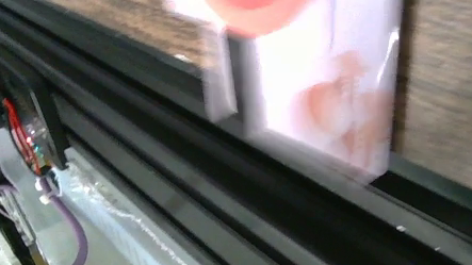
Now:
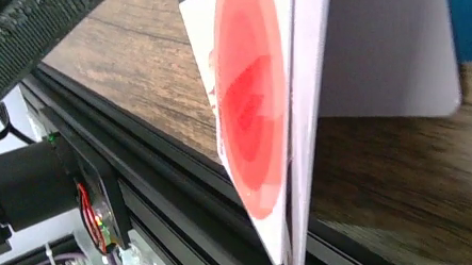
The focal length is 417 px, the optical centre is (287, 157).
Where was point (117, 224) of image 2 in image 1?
[53, 141]
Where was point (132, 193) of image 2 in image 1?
[69, 106]
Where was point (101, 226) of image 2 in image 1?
[34, 146]
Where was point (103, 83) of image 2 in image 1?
out of view
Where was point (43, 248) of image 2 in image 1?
out of view
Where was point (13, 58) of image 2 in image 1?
moved
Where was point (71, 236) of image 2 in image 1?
out of view
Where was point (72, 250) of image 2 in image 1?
out of view
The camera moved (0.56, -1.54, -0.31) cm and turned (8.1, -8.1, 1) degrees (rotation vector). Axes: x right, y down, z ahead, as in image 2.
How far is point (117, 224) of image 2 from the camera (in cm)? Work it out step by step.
Match in image 1: (53, 141)
Lens distortion: small
Corrected for the turn = (53, 141) rotated by (-8.1, 8.1, -1) degrees = (125, 203)
Shift in y = 203 - 224 = -21 px
Pixels from centre = 203 - 157 = 46 px
Depth = (focal length · move down - pixels from centre · move ahead) / shift = (417 · (-1.54) - 46 · (-0.31)) / (-21) = (-642.18 - (-14.26)) / (-21) = -627.92 / (-21) = 29.9 cm
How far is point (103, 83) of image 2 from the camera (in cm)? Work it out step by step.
Match in image 1: out of view, so can't triangulate
Estimated depth ≈ 22.4 cm
